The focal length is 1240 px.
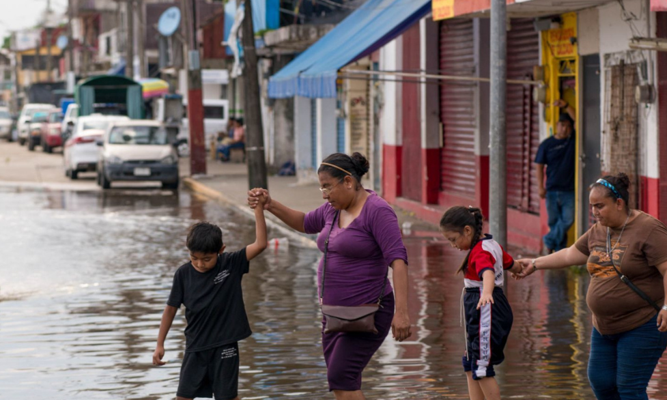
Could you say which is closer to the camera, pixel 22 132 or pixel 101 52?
pixel 22 132

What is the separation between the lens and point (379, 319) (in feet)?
20.8

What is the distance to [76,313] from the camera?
11973 millimetres

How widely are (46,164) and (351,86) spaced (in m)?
16.7

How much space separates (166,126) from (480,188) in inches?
550

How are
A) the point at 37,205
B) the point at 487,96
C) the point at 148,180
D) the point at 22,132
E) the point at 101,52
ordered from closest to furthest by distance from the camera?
the point at 487,96
the point at 37,205
the point at 148,180
the point at 22,132
the point at 101,52

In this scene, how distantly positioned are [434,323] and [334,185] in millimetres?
4976

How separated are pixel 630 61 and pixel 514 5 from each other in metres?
1.73

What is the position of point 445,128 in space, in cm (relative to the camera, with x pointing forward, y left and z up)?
(2096, -189, 120)

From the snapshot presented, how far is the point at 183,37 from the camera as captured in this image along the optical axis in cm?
3375

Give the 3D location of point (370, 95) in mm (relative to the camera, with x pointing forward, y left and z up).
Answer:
(26871, -797, 2266)

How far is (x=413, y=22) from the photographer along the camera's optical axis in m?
17.6

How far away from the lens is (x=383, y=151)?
23.7m

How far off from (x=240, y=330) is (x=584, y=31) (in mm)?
9626

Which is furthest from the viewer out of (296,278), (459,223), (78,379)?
(296,278)

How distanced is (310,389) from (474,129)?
37.0 ft

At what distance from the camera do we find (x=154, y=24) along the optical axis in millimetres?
61433

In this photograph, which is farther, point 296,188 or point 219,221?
point 296,188

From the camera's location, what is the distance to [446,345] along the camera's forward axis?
9914 millimetres

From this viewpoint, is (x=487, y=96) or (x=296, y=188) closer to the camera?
(x=487, y=96)

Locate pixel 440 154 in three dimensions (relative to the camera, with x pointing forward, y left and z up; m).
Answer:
(21.19, -1.82, 0.77)

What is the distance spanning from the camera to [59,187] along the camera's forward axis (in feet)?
99.0

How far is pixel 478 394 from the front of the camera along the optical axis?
23.1 ft
